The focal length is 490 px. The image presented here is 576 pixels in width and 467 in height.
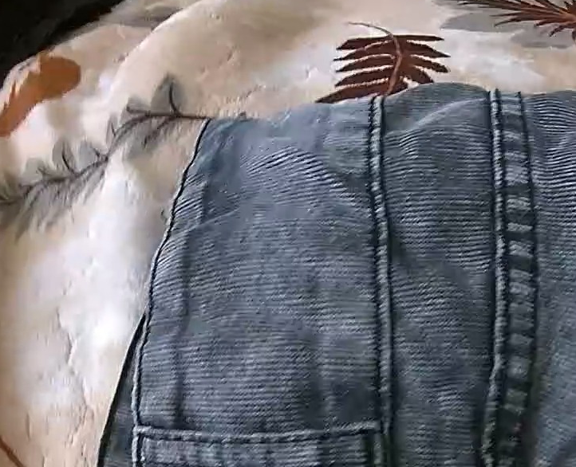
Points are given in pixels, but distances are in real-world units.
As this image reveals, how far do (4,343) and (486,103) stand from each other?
19.9cm

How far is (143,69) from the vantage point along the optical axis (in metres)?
0.247

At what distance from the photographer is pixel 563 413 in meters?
0.097

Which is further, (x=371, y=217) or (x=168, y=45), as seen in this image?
(x=168, y=45)

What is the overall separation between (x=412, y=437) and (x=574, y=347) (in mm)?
46

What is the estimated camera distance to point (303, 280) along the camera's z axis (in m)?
0.127

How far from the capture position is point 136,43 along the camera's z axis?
334mm

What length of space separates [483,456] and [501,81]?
208 millimetres

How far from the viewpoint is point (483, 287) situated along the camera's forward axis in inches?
4.50

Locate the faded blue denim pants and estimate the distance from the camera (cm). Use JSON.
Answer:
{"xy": [461, 330], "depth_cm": 11.1}

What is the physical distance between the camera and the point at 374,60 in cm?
26.6

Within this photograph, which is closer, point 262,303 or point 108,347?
point 262,303

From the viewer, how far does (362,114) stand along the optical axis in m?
0.155

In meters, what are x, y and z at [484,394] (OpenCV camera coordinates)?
(0.046, 0.036, 0.103)

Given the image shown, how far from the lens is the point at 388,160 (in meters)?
0.140

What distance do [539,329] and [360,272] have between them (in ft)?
0.156

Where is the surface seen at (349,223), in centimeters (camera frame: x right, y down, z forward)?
(1.6, -0.3, 13.3)

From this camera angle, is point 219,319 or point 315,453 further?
point 219,319
